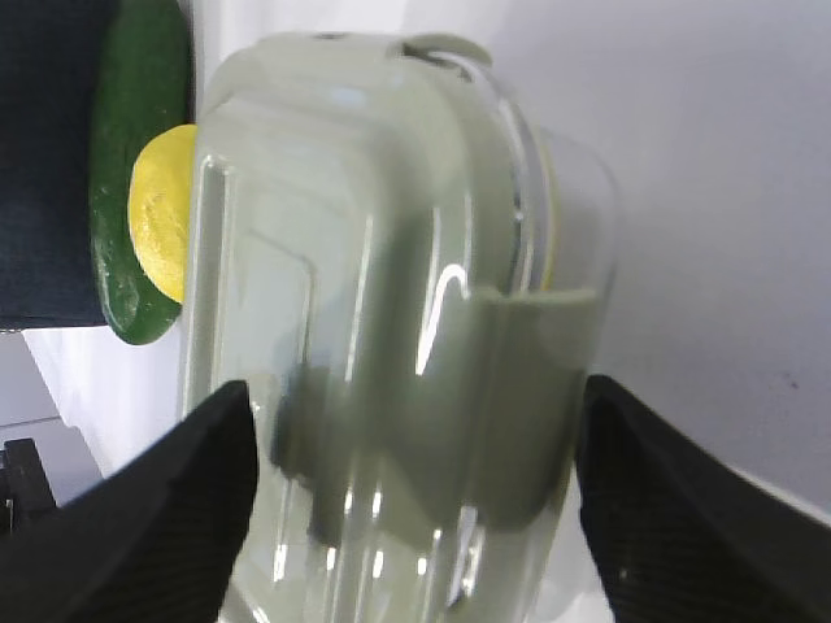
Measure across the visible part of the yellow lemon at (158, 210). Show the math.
Real size ≈ 5.5 cm
Edge pixels: (153, 283), (164, 132)
Apparent size = sqrt((164 - 153)^2 + (283 - 132)^2) = 151 px
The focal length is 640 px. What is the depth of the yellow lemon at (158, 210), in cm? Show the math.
Depth = focal length * real size / apparent size = 640 * 5.5 / 151 = 23.3 cm
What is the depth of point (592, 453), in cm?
10.8
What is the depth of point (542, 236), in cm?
8.8
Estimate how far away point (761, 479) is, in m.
0.112
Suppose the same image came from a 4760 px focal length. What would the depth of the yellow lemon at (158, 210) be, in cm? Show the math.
Depth = focal length * real size / apparent size = 4760 * 5.5 / 151 = 173.4 cm
